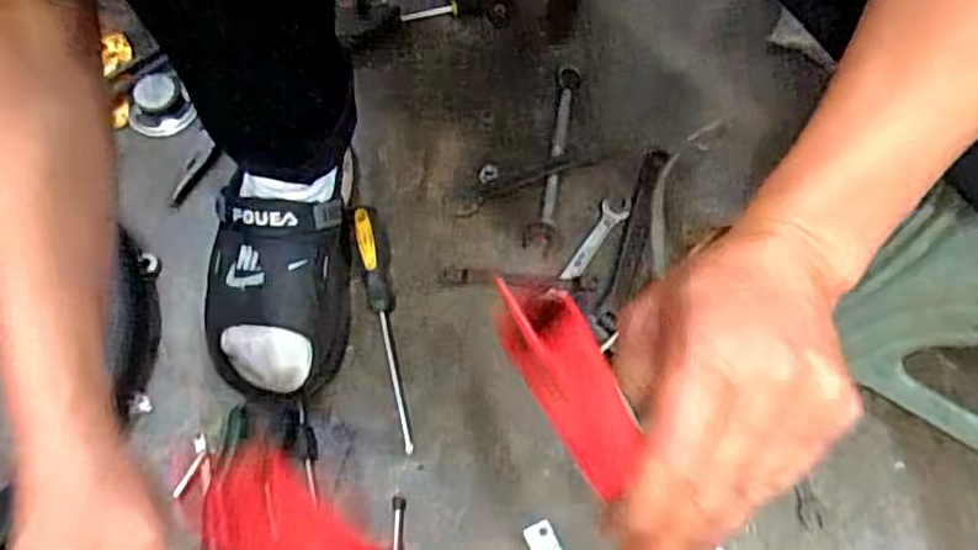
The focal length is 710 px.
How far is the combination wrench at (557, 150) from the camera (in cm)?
68.2
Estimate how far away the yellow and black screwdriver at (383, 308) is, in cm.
61.7
